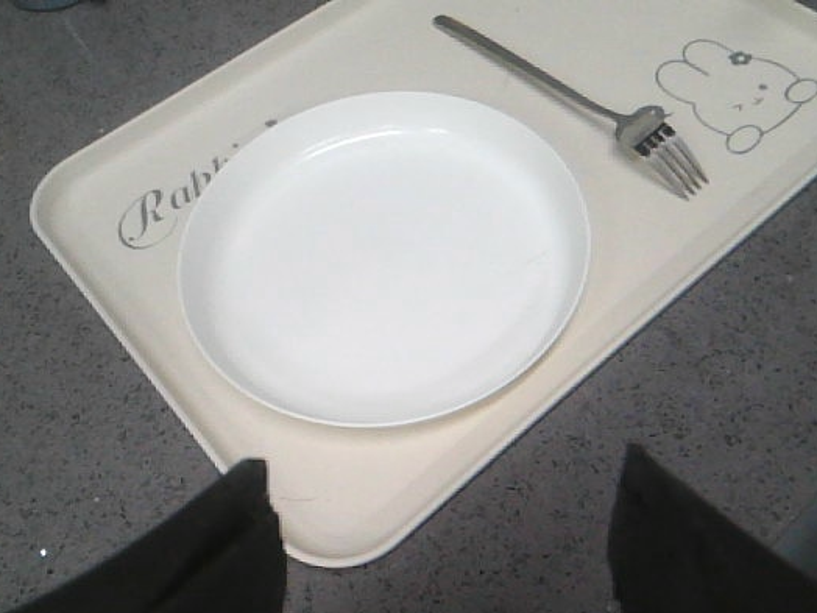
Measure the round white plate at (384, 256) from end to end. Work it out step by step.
Real span ~ 18.3 cm
Opposite edges: (180, 258), (588, 258)
Span in pixels = 588 - 180 = 408 px
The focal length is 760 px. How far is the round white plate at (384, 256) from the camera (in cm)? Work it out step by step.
Distance = focal length * real span / span in pixels = 760 * 18.3 / 408 = 34.1 cm
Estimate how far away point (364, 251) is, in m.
0.360
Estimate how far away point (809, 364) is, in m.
0.315
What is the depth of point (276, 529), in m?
0.106
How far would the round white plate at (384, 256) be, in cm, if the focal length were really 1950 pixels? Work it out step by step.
Distance = focal length * real span / span in pixels = 1950 * 18.3 / 408 = 87.5 cm
